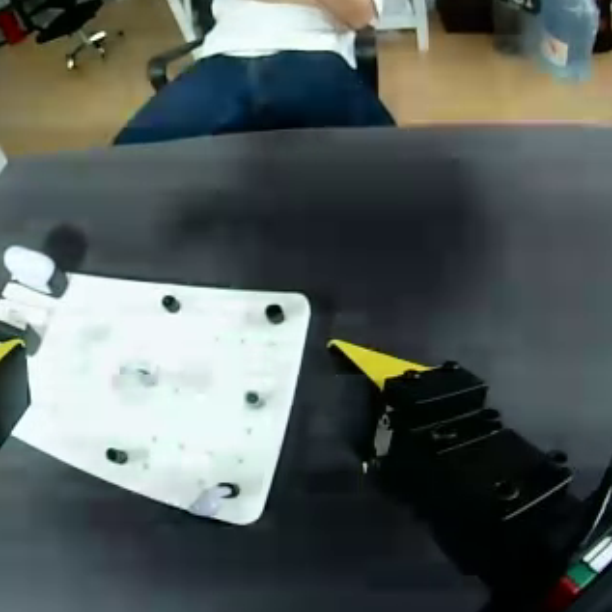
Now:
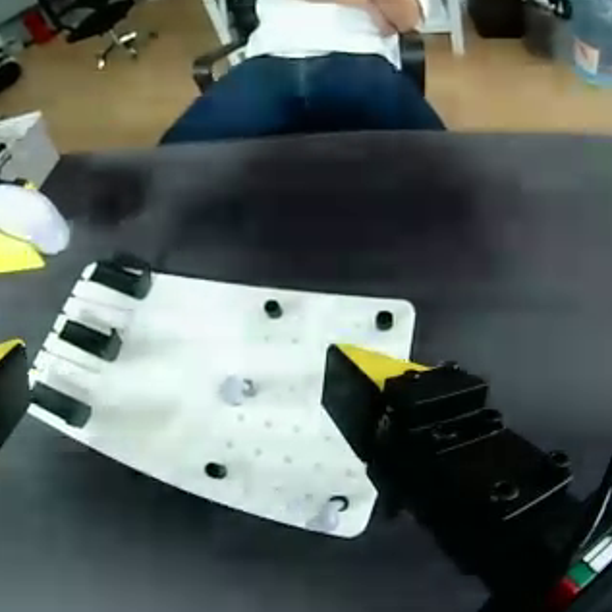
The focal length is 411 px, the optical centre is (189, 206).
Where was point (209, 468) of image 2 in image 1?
[109, 453]
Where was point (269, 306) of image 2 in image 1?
[166, 301]
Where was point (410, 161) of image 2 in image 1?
[326, 159]
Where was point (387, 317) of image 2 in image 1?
[277, 311]
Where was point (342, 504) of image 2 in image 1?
[230, 491]
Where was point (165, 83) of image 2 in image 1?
[132, 83]
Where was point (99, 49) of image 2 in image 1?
[68, 49]
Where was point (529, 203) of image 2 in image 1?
[449, 201]
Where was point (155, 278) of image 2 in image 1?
[70, 278]
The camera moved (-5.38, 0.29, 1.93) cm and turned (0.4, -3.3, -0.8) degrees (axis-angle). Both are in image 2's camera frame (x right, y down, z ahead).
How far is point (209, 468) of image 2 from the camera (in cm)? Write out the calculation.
Same point in image 1: (109, 453)
Lens distortion: too large to triangulate
Depth ~ 21.6 cm
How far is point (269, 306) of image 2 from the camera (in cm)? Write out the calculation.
Same point in image 1: (166, 301)
Lens distortion: small
Corrected for the turn = (166, 301) rotated by (-0.4, 3.3, 0.8) degrees = (188, 304)
Disparity in x = 188 - 269 = -81 px
Pixels from centre = 188 - 189 = -1 px
Depth = (focal length * move right - pixels from centre * move ahead) / disparity = (411 * (-5.38) - (-1) * 1.93) / (-81) = (-2211.18 - (-1.93)) / (-81) = -2209.25 / (-81) = 27.3 cm
